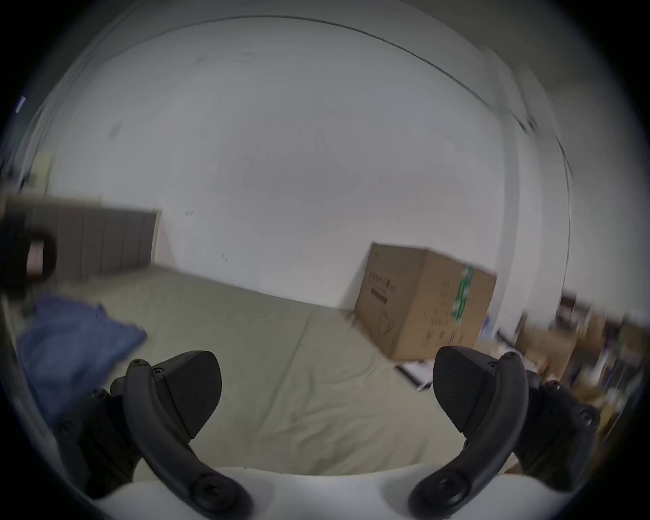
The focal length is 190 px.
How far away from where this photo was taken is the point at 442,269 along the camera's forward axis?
0.68m

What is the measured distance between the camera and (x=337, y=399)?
437 mm

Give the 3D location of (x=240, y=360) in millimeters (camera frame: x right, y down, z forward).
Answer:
(-257, 304, 503)

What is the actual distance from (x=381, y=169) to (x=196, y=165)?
1271 mm

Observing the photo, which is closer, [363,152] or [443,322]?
[443,322]

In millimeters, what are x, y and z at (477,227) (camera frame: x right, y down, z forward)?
(1362, -297, 1357)

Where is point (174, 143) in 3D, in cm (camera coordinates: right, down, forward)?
(-111.0, -86.5, 96.4)

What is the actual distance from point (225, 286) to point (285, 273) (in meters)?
0.40

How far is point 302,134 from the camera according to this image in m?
1.09

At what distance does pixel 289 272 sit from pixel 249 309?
0.37 metres

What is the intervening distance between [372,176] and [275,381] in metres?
1.24

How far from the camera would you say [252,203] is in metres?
1.11

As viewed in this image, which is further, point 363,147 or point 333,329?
point 363,147

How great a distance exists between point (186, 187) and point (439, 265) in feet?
5.01

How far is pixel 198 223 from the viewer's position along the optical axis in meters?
1.07

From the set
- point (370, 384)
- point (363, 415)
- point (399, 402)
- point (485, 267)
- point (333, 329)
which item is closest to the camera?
point (363, 415)

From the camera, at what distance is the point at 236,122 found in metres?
1.02

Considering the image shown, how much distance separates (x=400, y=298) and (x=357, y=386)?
16.01 inches

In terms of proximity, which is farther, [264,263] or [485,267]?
[485,267]

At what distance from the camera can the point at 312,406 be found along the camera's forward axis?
15.46 inches

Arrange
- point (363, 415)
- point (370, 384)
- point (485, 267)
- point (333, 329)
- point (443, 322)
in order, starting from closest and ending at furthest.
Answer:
point (363, 415), point (370, 384), point (443, 322), point (333, 329), point (485, 267)

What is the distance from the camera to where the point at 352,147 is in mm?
1142

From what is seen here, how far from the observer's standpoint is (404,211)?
1.24m
